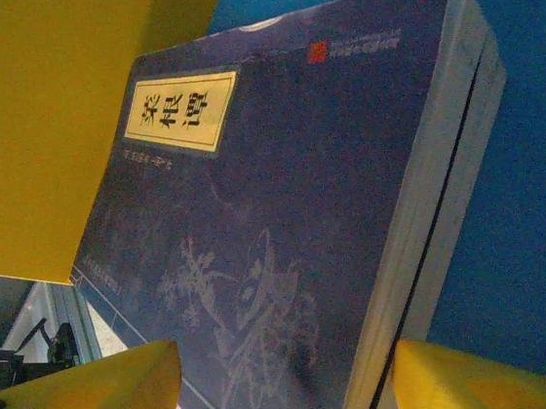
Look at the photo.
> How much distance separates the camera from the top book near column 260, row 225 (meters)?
Approximately 0.111 m.
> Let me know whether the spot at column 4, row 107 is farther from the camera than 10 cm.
Yes
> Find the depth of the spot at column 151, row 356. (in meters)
About 0.079 m from the camera.
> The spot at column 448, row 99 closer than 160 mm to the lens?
Yes
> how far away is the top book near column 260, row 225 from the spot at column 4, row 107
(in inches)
About 6.0 in apart.
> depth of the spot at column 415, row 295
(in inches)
Roughly 3.7 in from the viewpoint.
